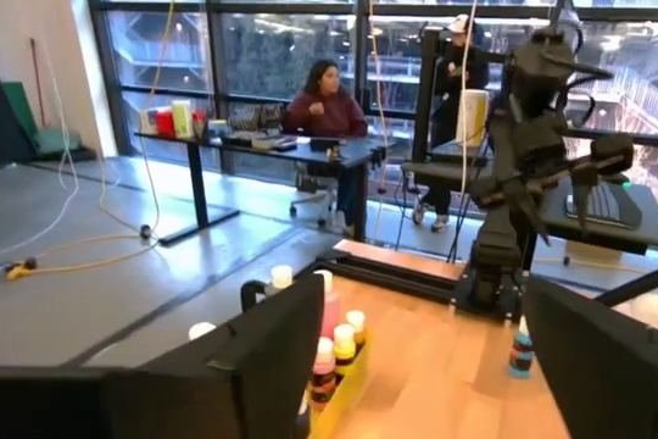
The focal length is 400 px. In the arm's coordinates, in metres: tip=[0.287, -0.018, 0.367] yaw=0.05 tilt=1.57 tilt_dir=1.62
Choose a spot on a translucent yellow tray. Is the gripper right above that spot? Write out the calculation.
Translucent yellow tray: pixel (324, 421)
Where the gripper would land: below the image
Error right in the image ≈ -0.051 m
Error up in the image ≈ 0.276 m
Image right, in the arm's axes = (cos(yaw), sin(yaw)) = (cos(0.05), sin(0.05)) = (0.999, 0.050)
Image up, in the arm's axes = (-sin(yaw), cos(yaw)) = (-0.050, 0.999)
Move = error right * image right + error up * image up = -0.051 * (0.999, 0.050) + 0.276 * (-0.050, 0.999) = (-0.065, 0.273) m
Target = tip + move = (0.287, -0.018) + (-0.065, 0.273) = (0.222, 0.255) m
Distance to move = sqrt((-0.065)^2 + 0.273^2) = 0.281 m
Lined up (within 0.02 m)? 0.281 >= 0.02, so no
